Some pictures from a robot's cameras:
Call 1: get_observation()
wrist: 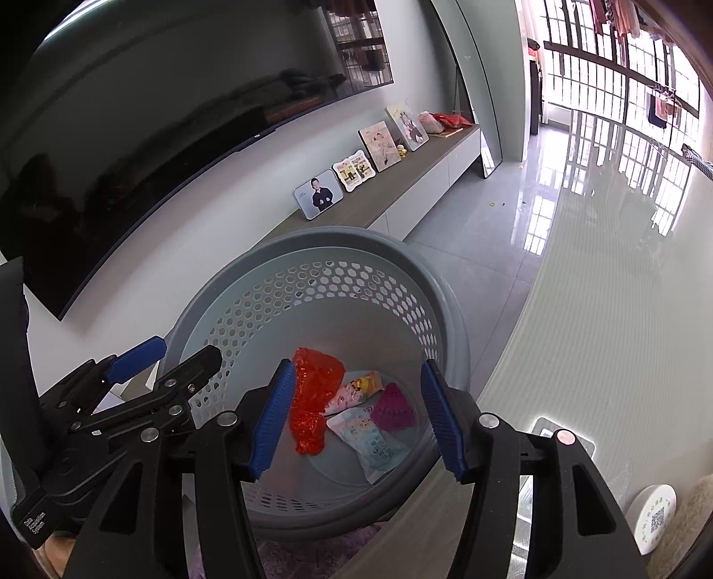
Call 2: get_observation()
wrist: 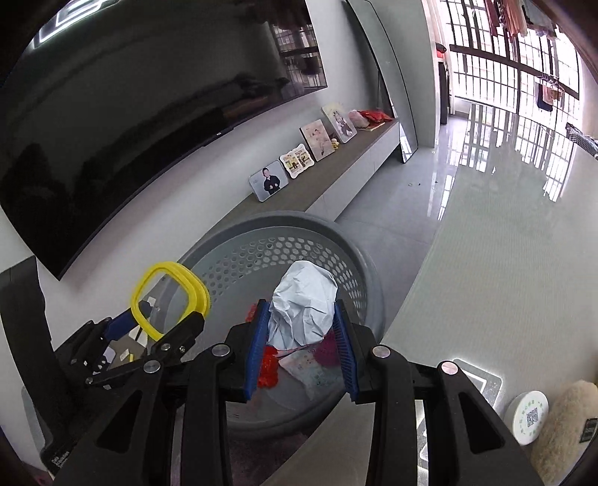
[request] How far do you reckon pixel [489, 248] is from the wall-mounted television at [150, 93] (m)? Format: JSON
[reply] {"answer_m": 0.815}
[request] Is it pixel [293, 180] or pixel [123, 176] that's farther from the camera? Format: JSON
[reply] {"answer": "pixel [293, 180]"}
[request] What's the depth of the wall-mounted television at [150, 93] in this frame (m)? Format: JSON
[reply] {"answer_m": 0.436}
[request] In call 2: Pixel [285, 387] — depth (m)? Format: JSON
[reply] {"answer_m": 0.363}
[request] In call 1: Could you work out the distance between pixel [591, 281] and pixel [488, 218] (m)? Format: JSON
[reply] {"answer_m": 1.352}
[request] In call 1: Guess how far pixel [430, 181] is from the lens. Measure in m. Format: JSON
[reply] {"answer_m": 1.013}
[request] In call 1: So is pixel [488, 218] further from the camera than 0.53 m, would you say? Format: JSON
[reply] {"answer": true}
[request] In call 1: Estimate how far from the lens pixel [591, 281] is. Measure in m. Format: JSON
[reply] {"answer_m": 0.132}
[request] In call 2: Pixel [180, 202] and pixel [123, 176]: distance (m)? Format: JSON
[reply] {"answer_m": 0.267}
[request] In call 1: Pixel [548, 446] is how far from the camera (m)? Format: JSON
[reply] {"answer_m": 0.064}
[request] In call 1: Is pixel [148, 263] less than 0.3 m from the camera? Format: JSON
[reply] {"answer": false}
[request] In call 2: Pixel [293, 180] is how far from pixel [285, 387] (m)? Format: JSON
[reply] {"answer_m": 0.843}
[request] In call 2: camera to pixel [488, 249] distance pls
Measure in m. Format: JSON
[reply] {"answer_m": 0.155}
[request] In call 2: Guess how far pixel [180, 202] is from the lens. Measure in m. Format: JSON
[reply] {"answer_m": 0.737}
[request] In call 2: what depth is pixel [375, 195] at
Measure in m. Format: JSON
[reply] {"answer_m": 1.410}
